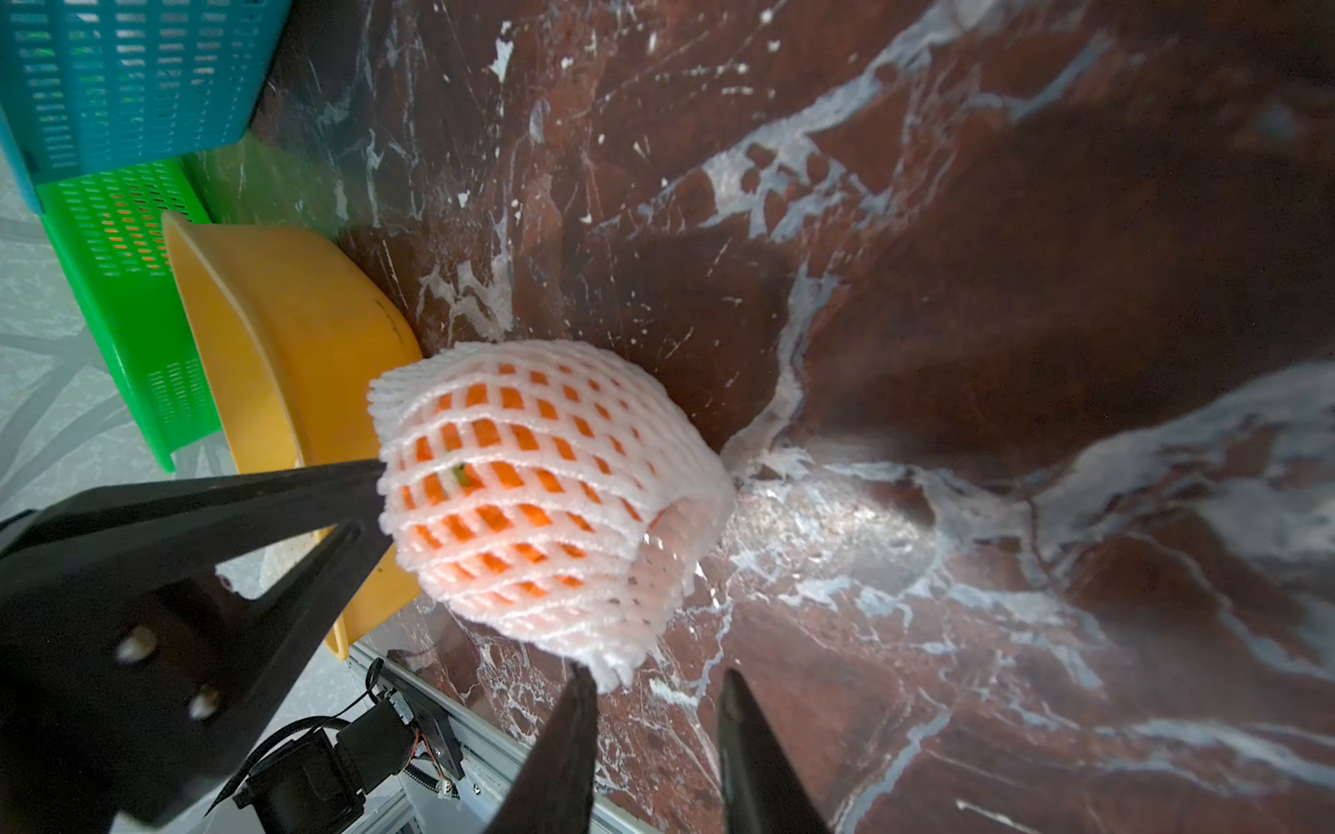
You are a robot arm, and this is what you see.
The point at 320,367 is 4.9 centimeters above the table.
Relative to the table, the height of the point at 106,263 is 8.0 centimeters.
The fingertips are 5.6 centimeters off the table.
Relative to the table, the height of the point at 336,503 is 7.6 centimeters.
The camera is 10.8 centimeters above the table.
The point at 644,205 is 0.0 centimeters above the table.
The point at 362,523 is 7.2 centimeters above the table.
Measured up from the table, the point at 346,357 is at 3.8 centimeters.
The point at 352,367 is 3.7 centimeters above the table.
